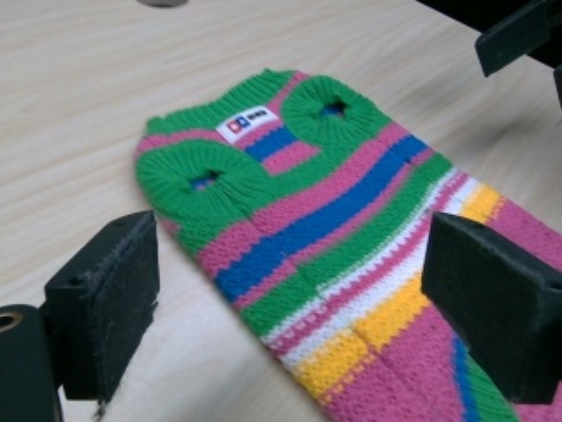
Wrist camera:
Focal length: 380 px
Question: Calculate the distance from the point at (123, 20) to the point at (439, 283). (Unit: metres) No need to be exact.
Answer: 0.31 metres

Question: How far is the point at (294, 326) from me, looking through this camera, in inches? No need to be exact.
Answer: 6 inches

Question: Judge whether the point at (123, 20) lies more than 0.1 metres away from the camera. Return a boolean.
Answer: true

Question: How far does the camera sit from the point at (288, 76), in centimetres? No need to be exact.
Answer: 26 centimetres

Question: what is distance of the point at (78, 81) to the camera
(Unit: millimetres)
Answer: 241 millimetres

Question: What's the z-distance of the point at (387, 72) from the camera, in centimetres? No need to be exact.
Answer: 31 centimetres

